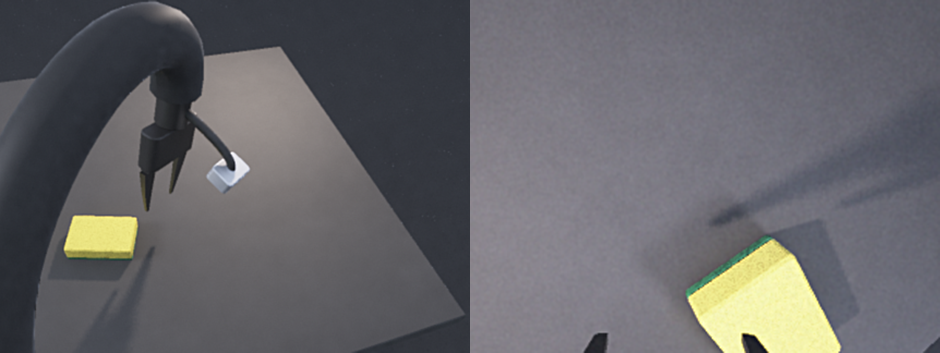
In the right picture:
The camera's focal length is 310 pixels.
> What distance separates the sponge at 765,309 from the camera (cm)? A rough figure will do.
20 centimetres.
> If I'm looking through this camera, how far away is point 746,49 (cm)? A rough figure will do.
18 centimetres.
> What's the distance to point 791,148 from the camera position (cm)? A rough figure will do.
21 centimetres.
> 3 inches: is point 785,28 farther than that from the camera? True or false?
True.
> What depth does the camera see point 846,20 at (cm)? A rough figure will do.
20 centimetres.
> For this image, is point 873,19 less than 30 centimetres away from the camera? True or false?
True.
